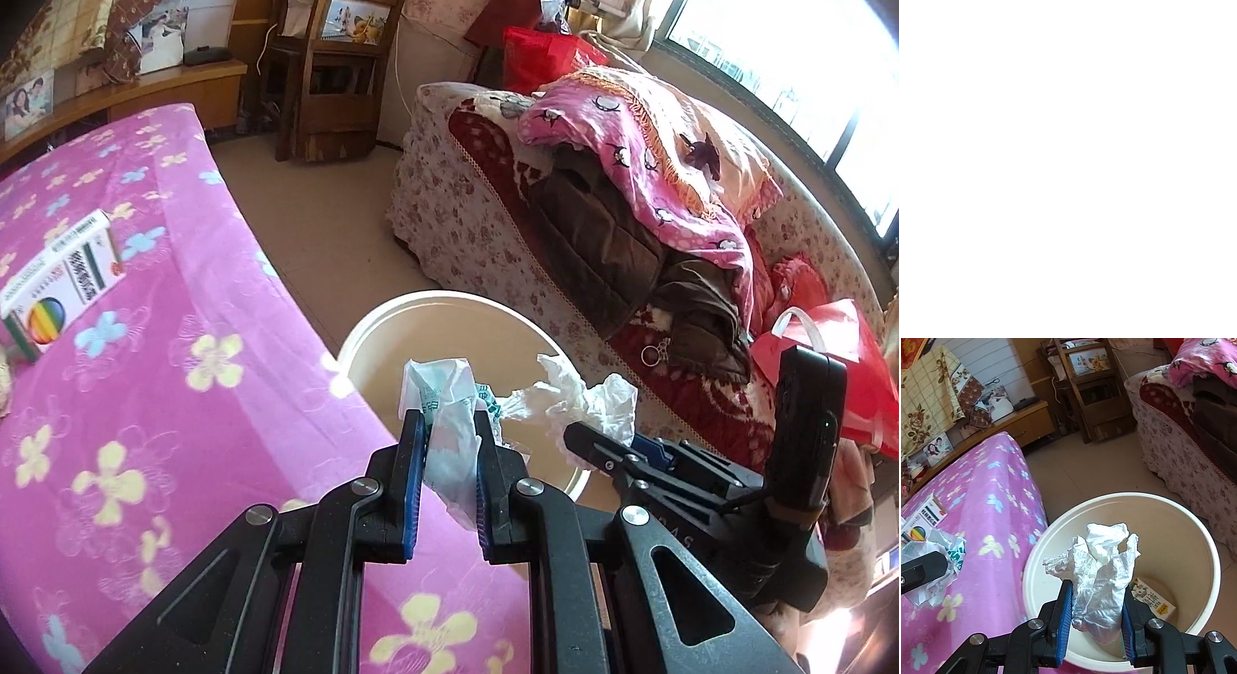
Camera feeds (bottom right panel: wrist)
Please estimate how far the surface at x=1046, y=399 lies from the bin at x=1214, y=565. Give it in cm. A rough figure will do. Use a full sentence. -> The surface at x=1046, y=399 and the bin at x=1214, y=565 are 175 centimeters apart.
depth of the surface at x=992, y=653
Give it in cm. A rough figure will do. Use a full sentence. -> The distance between the lens and the surface at x=992, y=653 is 6 centimeters.
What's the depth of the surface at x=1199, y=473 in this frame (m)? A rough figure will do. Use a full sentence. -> The distance from the camera to the surface at x=1199, y=473 is 0.49 meters.
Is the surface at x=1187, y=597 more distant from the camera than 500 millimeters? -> No.
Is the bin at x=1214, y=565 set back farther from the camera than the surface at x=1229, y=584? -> No.
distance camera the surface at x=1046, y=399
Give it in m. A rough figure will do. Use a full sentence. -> The z-distance from the camera to the surface at x=1046, y=399 is 1.55 meters.
